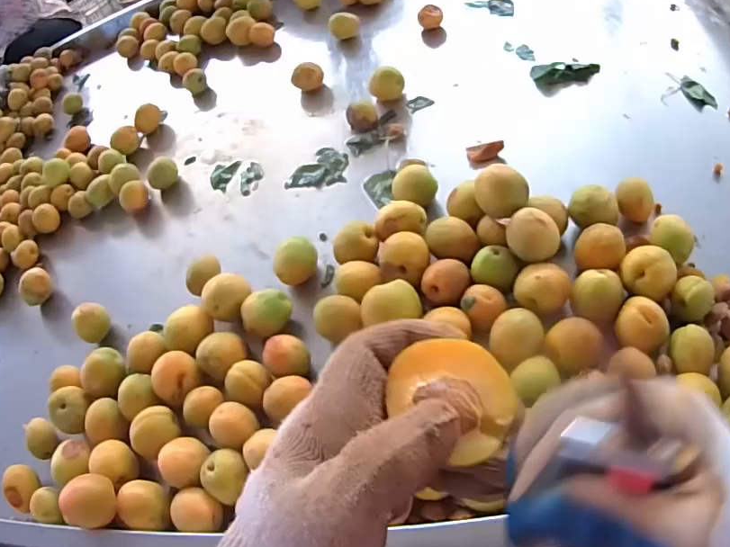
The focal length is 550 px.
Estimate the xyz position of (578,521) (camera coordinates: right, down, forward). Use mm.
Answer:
(63, 74, 144)

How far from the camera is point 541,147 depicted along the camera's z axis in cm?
54.1

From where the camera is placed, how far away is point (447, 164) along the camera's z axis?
0.559m

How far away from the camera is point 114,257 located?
2.119 feet

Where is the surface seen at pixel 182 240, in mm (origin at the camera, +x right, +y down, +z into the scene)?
(-210, -40, 610)

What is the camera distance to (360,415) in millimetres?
217

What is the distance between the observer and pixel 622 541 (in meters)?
0.141

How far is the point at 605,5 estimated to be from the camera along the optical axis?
0.657 metres

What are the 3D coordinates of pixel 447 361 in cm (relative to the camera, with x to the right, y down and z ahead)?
(3.4, 3.7, 22.8)

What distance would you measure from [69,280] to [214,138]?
0.268m

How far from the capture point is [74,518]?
15.11 inches

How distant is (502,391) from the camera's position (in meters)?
0.217

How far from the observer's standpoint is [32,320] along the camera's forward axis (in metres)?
0.630
